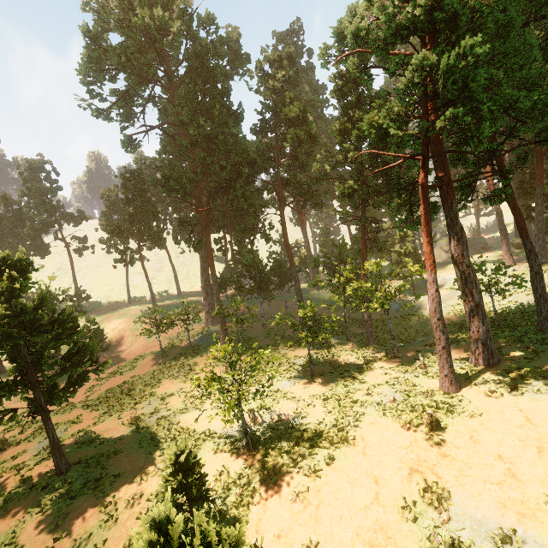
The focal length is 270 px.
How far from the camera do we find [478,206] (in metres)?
57.2

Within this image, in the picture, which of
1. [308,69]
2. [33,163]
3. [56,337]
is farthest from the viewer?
[33,163]

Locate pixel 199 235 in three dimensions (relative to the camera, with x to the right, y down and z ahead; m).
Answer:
(-9.95, -5.17, 36.38)

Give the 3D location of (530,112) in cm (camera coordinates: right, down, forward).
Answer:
(967, -608, 1033)

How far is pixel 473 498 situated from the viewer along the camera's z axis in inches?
334

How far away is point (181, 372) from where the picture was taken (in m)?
23.8

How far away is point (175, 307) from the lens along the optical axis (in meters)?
48.6

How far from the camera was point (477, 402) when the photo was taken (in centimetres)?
1246

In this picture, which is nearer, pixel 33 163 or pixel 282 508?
pixel 282 508

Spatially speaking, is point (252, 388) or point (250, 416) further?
point (252, 388)

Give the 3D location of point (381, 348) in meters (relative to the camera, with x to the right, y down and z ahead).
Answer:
(9.34, 6.44, 23.81)

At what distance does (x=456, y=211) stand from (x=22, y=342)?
22.3 meters

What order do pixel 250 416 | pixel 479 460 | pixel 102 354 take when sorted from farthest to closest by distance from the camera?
pixel 102 354, pixel 250 416, pixel 479 460

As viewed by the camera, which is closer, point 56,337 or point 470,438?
point 470,438

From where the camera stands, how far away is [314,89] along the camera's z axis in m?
42.3

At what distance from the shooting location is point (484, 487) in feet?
28.2

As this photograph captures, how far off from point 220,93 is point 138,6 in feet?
38.0

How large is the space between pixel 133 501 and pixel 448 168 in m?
22.3

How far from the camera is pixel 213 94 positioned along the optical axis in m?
27.8

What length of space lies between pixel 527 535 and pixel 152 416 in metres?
17.8

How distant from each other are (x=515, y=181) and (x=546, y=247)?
924cm

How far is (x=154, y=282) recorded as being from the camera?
232 feet

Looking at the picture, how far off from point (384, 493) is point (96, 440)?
1546cm
